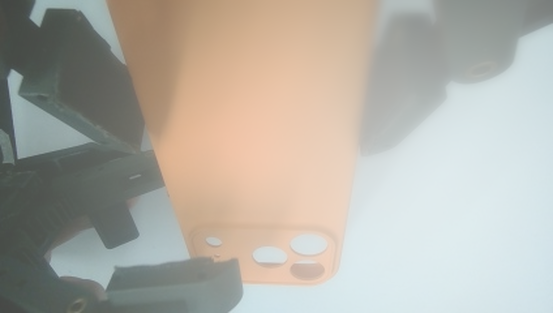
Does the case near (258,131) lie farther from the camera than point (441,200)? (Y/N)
N
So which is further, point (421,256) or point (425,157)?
Point (421,256)
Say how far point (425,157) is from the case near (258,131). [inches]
Roughly 5.8 in
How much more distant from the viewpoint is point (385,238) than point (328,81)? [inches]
Roughly 5.7 in
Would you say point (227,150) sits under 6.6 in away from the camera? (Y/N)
Y
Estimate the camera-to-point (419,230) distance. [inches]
Roughly 8.7 in
